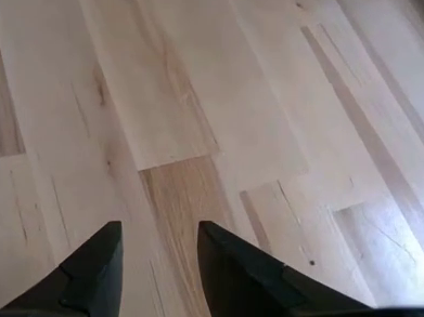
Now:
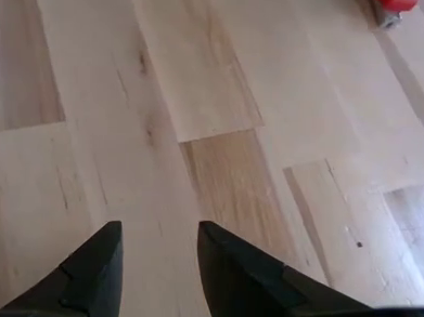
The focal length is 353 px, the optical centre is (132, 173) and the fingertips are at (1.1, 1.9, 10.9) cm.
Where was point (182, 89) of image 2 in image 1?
[140, 118]
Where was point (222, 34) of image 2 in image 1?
[178, 63]
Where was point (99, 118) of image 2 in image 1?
[59, 149]
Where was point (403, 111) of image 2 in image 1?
[348, 134]
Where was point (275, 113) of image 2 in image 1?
[231, 138]
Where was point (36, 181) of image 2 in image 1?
out of view
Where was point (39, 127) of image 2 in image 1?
out of view
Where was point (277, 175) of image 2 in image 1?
[233, 199]
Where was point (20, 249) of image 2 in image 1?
out of view
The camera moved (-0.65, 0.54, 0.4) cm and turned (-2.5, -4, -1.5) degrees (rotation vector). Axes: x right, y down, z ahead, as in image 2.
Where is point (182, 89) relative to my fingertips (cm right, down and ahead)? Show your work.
Match in image 1: (140, 118)
Lens distortion: small
Without the rotation = (140, 118) rotated by (2.5, 4, 1.5) degrees = (167, 102)
Parallax in x = 167 − 182 = -15 px
Pixels from centre = 167 − 132 = 35 px
Depth = (focal length × move right − pixels from centre × move ahead) ÷ parallax = (353 × (-0.65) − 35 × 0.4) ÷ (-15) = (-229.45 − 14) ÷ (-15) = -243.45 ÷ (-15) = 16.2 cm
Right of the camera = (x − centre x) × depth ÷ focal length = (182 − 132) × 16.2 ÷ 353 = 2.3 cm
Down from the camera = (y − centre y) × depth ÷ focal length = (89 − 173) × 16.2 ÷ 353 = -3.9 cm
From the fingertips = (right, down, depth) − fingertips = (2.3, -3.9, 16.2) − (1.1, 1.9, 10.9) = (1.2, -5.8, 5.3) cm
Would the fingertips close on that exact spot? no
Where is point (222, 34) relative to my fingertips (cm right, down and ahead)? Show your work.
Match in image 1: (178, 63)
Lens distortion: small
Without the rotation = (178, 63) rotated by (2.5, 4, 1.5) degrees = (207, 46)
Parallax in x = 207 − 222 = -15 px
Pixels from centre = 207 − 132 = 75 px
Depth = (focal length × move right − pixels from centre × move ahead) ÷ parallax = (353 × (-0.65) − 75 × 0.4) ÷ (-15) = (-229.45 − 30) ÷ (-15) = -259.45 ÷ (-15) = 17.3 cm
Right of the camera = (x − centre x) × depth ÷ focal length = (222 − 132) × 17.3 ÷ 353 = 4.4 cm
Down from the camera = (y − centre y) × depth ÷ focal length = (34 − 173) × 17.3 ÷ 353 = -6.8 cm
From the fingertips = (right, down, depth) − fingertips = (4.4, -6.8, 17.3) − (1.1, 1.9, 10.9) = (3.3, -8.7, 6.4) cm
Would the fingertips close on that exact spot? no
